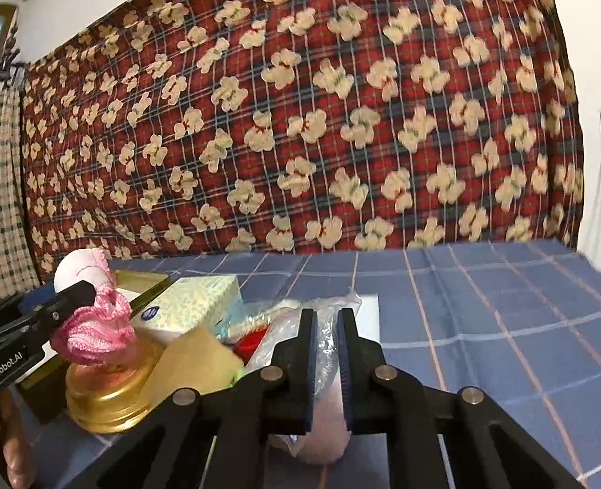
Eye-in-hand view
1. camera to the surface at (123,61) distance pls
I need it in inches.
Roughly 19.9 inches.
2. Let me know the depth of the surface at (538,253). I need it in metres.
Roughly 0.386 metres.
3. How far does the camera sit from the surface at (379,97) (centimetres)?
Roughly 44.2 centimetres.
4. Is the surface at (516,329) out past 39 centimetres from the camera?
Nope.
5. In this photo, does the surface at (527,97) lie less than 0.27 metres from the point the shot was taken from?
Nope.
